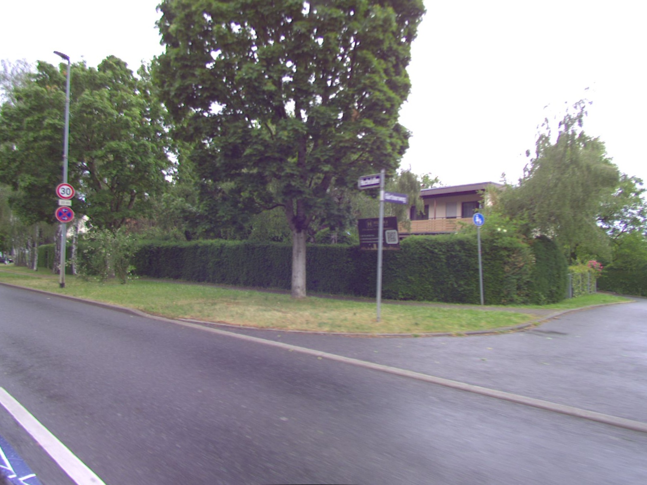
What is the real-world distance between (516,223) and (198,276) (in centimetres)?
1634

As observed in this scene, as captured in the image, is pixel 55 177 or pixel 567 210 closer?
pixel 567 210

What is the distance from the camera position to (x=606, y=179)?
14826 mm

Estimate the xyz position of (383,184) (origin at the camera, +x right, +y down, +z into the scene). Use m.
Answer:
(1.17, -1.12, 7.94)

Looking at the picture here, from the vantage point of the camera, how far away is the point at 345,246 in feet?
54.5

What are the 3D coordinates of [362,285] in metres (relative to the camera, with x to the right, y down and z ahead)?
(1.48, 1.63, 15.57)

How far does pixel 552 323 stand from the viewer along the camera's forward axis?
29.8ft

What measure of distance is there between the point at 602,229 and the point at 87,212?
22136mm

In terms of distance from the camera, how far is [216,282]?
21.6 m

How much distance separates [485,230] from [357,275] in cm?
534

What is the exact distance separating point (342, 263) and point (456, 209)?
48.3ft

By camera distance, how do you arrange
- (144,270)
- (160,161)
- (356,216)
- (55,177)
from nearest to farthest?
(356,216) < (55,177) < (160,161) < (144,270)

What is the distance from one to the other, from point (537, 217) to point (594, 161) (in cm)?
272

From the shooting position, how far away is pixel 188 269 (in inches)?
929

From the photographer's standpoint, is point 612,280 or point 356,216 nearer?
point 356,216

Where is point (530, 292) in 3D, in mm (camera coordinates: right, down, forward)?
(8066, 1878, 15947)

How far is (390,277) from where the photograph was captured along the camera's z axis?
1478 cm

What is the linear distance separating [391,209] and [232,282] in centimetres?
888

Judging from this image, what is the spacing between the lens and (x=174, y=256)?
81.7 feet

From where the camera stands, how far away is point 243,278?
20.2 meters

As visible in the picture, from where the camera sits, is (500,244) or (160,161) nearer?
(500,244)

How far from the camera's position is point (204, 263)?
22266 mm

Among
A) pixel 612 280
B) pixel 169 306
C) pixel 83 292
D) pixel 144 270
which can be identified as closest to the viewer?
pixel 169 306
